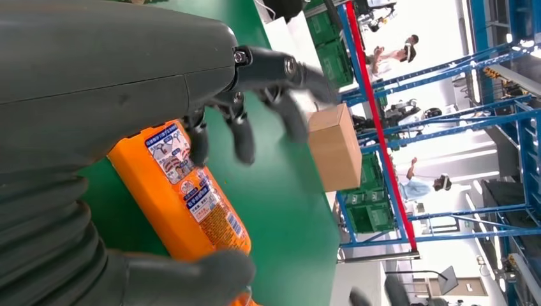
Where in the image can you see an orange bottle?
(185, 198)

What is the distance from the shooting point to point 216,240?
28.3 centimetres
